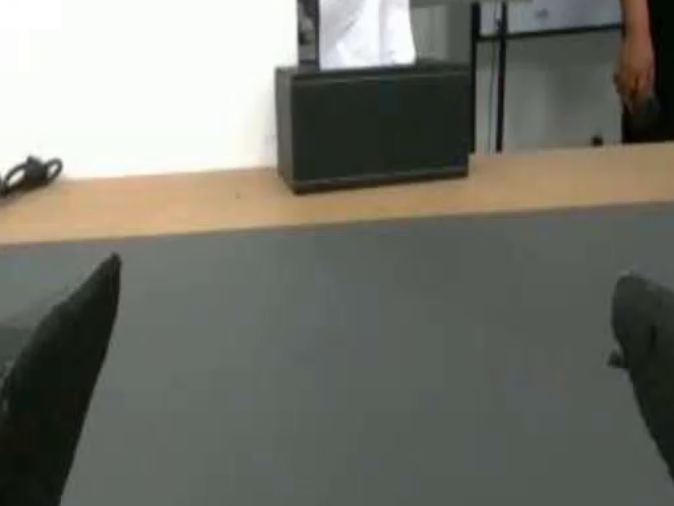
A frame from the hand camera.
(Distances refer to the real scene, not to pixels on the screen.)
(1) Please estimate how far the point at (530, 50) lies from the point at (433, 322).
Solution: 2.799 metres.
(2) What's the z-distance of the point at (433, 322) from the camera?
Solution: 0.400 metres.
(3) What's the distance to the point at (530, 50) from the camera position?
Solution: 2.981 metres.
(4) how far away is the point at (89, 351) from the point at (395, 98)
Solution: 0.609 metres.
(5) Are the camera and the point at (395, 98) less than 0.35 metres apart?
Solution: No.
